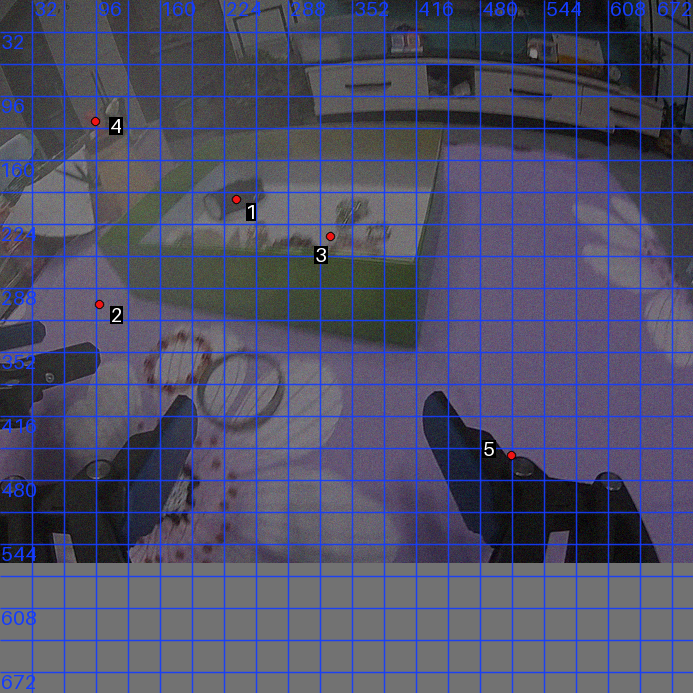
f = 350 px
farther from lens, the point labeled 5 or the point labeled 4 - The point labeled 4.
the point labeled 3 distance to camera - 32 cm.
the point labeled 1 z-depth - 36 cm.
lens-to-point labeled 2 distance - 30 cm.
